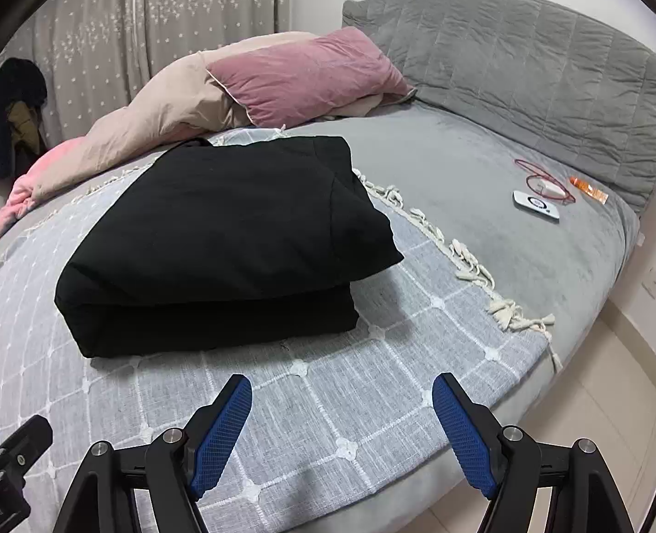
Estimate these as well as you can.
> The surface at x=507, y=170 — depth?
around 58.0 cm
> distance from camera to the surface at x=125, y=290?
around 17.3 cm
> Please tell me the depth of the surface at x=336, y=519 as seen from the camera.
around 12.4 cm
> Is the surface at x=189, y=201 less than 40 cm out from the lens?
yes
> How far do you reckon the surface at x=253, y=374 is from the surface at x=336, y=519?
around 12.3 cm
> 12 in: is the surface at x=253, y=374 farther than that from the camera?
no
